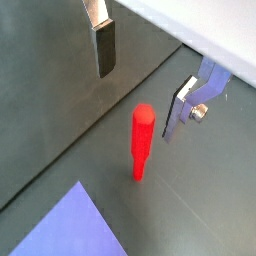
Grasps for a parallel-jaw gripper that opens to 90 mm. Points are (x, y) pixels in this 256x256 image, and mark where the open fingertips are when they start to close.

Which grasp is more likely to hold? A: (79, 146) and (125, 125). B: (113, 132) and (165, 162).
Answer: B

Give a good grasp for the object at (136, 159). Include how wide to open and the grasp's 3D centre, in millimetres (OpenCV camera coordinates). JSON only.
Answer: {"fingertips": [[122, 135], [161, 142]], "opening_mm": 44, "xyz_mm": [19, 8, 176]}

